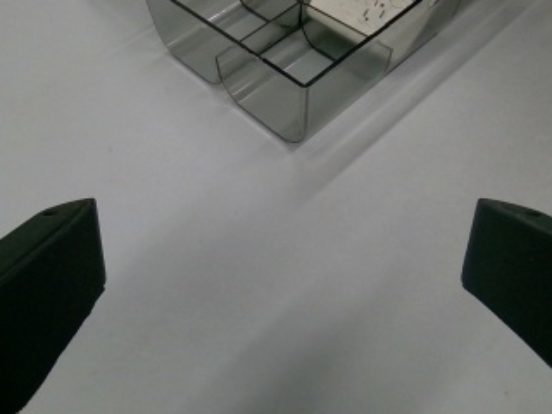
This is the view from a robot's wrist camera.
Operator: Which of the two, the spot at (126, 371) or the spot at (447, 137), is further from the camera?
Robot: spot at (447, 137)
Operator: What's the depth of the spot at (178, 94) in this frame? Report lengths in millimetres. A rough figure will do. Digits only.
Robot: 211
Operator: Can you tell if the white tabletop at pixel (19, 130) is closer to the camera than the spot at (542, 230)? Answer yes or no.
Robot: no
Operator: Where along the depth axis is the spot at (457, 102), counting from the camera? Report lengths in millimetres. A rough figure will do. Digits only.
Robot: 199
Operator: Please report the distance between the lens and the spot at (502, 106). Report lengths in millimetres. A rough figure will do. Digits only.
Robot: 196
